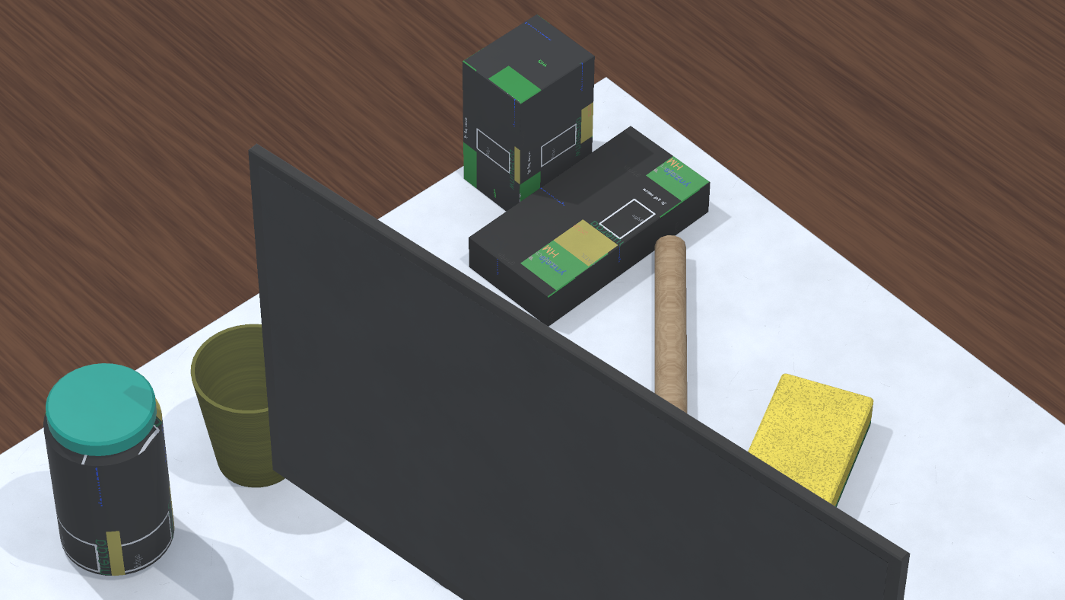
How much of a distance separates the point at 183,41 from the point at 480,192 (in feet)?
4.195

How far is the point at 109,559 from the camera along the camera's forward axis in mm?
2462

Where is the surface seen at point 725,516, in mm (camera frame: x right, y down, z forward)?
(117, 131, 2043)

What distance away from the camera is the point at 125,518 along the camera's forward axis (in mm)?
2432

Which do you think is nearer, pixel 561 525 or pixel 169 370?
pixel 561 525

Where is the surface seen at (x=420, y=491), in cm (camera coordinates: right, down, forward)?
(-7.6, 12.9, 227.8)

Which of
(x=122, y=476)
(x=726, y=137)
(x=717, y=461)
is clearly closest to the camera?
(x=717, y=461)

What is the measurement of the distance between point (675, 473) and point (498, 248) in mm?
638

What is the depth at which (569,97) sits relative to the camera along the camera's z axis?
2681 millimetres

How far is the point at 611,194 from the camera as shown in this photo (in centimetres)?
270.5

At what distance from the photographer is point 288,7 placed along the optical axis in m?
4.004

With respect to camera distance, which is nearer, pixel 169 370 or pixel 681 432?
pixel 681 432

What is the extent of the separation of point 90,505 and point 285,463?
0.150 meters

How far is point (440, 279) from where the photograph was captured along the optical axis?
2.106 metres

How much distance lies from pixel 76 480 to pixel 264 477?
0.588ft

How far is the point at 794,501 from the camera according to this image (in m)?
1.984

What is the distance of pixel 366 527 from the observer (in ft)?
7.746

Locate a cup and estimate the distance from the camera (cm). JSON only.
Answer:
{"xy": [236, 403], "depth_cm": 256.0}
